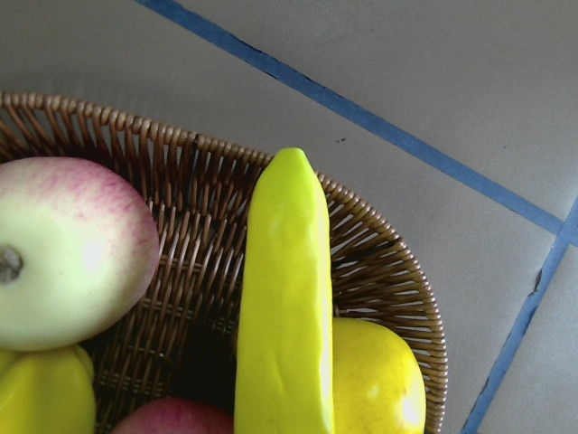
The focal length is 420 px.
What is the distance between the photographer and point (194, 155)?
191 millimetres

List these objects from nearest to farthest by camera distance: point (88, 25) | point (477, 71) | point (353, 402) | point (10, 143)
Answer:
1. point (353, 402)
2. point (10, 143)
3. point (88, 25)
4. point (477, 71)

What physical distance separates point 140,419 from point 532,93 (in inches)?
11.09

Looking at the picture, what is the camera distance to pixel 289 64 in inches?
9.18

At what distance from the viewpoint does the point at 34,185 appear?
0.492 feet

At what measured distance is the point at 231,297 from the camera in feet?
0.75

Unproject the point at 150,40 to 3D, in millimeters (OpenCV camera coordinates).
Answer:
(-74, -93, 222)

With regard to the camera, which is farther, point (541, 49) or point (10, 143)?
point (541, 49)

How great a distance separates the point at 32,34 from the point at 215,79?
0.09 m

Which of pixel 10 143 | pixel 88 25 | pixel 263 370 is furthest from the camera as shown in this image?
pixel 88 25

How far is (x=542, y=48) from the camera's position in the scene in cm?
25.6

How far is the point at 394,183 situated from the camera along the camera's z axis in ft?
0.81

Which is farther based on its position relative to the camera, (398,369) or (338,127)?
(338,127)

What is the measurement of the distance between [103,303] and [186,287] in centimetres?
6.6

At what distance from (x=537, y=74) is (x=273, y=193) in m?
0.20

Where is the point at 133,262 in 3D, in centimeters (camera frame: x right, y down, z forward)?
(-6.3, 1.9, 16.9)

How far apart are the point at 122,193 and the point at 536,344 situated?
26.5cm

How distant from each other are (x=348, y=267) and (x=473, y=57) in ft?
0.48

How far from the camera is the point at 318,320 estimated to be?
14.4 centimetres

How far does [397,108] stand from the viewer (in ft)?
0.80

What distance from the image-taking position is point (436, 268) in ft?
0.83

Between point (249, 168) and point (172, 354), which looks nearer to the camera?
point (249, 168)

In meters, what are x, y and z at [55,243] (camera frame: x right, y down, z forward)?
(-0.083, 0.010, 0.148)
